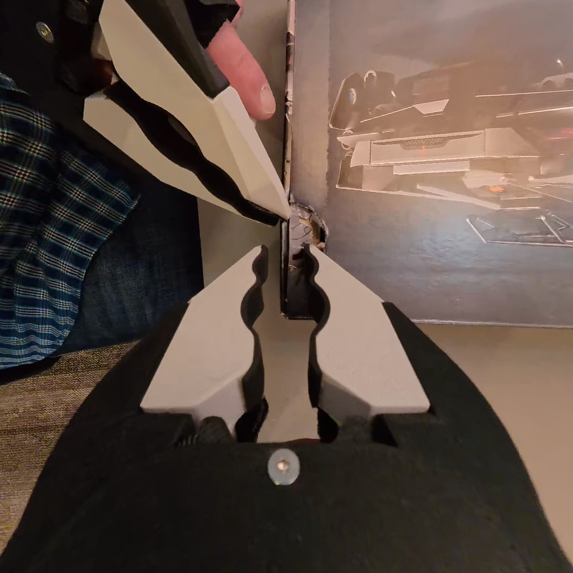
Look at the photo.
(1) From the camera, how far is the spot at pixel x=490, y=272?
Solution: 0.141m
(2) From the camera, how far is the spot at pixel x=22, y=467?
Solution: 0.946m
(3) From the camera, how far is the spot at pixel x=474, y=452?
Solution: 0.057m
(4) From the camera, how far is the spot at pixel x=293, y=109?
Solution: 0.152m
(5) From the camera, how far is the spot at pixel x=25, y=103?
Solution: 0.192m
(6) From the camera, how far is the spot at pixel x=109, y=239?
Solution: 0.242m
